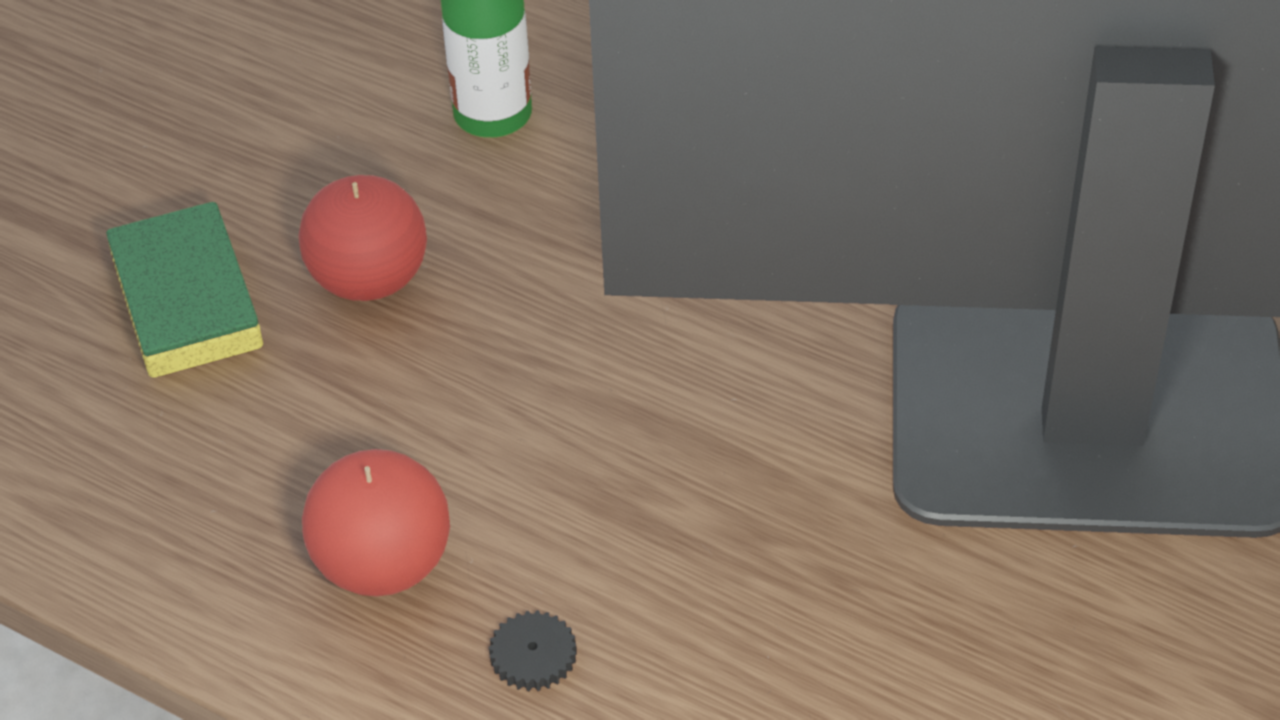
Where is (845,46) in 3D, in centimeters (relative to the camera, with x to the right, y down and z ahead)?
(9.9, -15.2, 124.1)

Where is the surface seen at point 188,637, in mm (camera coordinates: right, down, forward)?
(-239, 147, 1357)

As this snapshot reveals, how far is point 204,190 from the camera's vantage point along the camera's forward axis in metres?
1.575

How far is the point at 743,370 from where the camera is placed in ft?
4.820

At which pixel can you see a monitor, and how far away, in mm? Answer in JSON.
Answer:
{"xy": [984, 206], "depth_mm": 1318}

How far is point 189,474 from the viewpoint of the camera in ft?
4.688

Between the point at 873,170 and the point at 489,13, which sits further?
the point at 489,13

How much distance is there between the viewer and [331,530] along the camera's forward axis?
4.349 ft

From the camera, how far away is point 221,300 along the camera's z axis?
1481mm

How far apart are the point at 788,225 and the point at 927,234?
7.2 centimetres

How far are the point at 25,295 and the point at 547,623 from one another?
1.318 ft

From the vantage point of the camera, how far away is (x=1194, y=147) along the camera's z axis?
1.240m

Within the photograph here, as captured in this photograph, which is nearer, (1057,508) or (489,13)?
(1057,508)

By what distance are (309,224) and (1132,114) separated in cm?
49.4

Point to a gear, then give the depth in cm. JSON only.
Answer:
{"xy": [533, 650], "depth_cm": 133.6}

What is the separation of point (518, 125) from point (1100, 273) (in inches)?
17.21

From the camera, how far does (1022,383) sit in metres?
1.445

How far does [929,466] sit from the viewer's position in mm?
1407

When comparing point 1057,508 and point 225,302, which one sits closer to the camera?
point 1057,508
